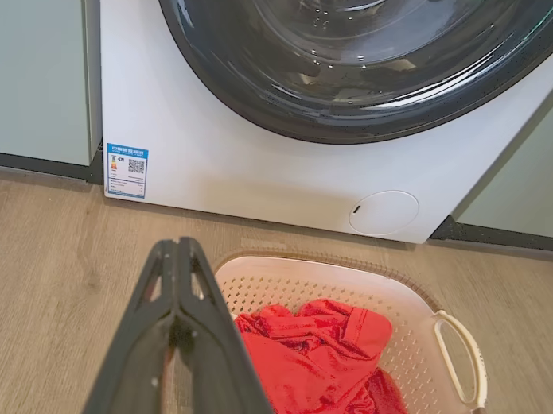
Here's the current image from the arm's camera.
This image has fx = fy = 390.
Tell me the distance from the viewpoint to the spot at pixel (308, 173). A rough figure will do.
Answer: 66 centimetres
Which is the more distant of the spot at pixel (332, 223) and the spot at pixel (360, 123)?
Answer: the spot at pixel (332, 223)
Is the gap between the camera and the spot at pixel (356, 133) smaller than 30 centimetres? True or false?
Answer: false
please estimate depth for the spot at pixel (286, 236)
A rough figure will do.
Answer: 76 centimetres
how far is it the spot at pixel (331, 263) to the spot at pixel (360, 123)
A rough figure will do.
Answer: 19 centimetres
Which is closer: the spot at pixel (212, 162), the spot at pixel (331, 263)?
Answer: the spot at pixel (331, 263)
